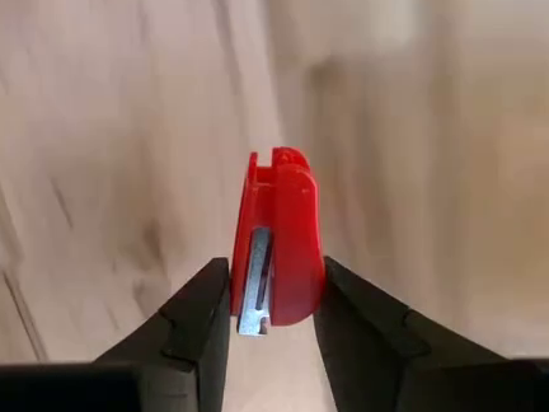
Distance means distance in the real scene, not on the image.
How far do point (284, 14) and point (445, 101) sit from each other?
57mm

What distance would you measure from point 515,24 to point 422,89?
3.3cm

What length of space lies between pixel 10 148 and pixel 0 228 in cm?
2.7

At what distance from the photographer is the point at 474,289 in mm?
152

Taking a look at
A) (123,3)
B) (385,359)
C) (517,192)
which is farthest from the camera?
(517,192)

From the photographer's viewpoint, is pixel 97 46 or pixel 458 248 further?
pixel 458 248

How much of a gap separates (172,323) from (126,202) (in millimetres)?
71

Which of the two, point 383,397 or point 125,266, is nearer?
point 383,397

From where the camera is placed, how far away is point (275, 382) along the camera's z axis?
0.15 metres

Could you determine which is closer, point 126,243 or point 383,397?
point 383,397

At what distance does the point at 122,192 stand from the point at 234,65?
5.3 centimetres

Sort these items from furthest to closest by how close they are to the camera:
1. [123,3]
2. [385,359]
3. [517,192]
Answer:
[517,192] > [123,3] > [385,359]

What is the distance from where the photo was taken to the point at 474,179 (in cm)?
14.2

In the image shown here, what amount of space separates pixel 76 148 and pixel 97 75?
23 mm

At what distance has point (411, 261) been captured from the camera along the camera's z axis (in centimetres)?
14.7

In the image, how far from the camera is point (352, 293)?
8.4 cm

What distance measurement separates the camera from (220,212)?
0.13 m

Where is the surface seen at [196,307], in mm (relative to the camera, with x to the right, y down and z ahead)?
(-15, 19, 75)

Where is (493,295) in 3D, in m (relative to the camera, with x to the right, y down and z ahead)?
(0.078, 0.032, 0.154)

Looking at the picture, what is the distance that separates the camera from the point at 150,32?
0.12m

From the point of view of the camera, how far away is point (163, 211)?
0.13 metres

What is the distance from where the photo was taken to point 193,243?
0.442 ft

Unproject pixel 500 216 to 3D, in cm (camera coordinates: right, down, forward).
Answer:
(7.6, 0.4, 14.7)
